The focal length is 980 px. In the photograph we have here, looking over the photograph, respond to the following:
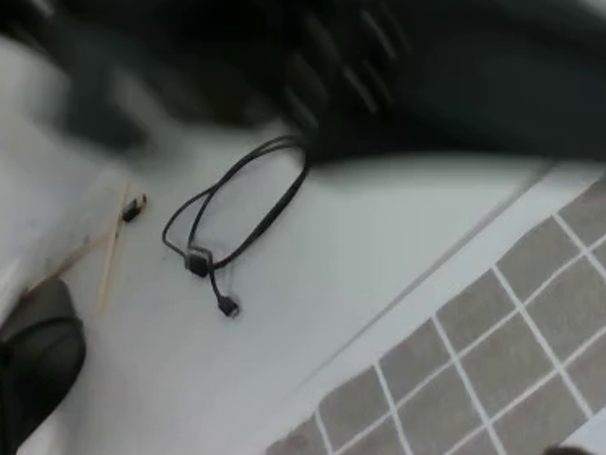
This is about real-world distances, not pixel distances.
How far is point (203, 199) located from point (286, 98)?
0.643m

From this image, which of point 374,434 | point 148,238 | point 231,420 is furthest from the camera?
point 148,238

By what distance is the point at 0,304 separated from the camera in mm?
1043

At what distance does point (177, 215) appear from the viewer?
2.775ft

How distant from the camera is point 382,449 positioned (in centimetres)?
46.0

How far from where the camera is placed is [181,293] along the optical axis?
738 mm

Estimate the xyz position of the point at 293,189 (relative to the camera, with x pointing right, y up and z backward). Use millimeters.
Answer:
(-7, 28, -712)

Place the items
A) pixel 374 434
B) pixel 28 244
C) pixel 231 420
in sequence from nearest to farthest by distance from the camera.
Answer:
pixel 374 434 < pixel 231 420 < pixel 28 244

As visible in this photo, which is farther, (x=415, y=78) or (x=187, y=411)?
(x=187, y=411)

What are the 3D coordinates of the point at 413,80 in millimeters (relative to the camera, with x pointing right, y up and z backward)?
(20, 27, -181)

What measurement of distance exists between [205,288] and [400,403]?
0.897 ft

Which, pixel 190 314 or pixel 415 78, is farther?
pixel 190 314

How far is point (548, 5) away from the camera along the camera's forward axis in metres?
0.171

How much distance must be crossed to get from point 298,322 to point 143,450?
133 mm

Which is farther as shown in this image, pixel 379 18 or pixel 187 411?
pixel 187 411

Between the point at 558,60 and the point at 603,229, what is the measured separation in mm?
296

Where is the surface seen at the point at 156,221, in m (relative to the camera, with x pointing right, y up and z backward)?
(-0.128, 0.005, -0.872)

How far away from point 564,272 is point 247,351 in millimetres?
232

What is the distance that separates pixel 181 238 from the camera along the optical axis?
808 mm

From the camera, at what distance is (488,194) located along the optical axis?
534mm

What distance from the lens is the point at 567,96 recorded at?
0.558 ft

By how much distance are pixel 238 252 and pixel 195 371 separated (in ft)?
0.344

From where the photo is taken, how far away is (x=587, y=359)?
1.322ft
